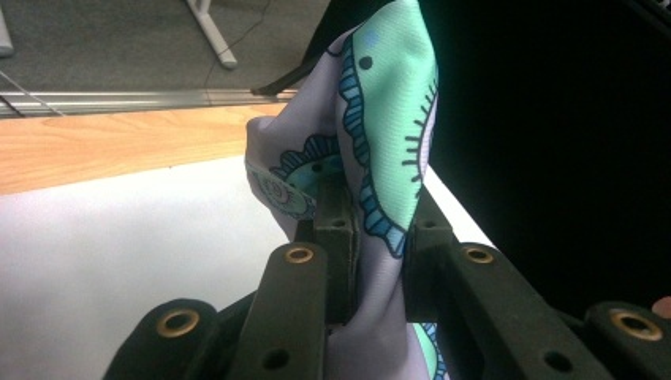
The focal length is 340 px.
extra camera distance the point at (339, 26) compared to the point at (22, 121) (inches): 42.5
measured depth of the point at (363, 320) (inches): 3.2
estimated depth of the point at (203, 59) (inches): 57.6
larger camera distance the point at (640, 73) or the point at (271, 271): point at (640, 73)
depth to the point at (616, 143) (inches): 29.4
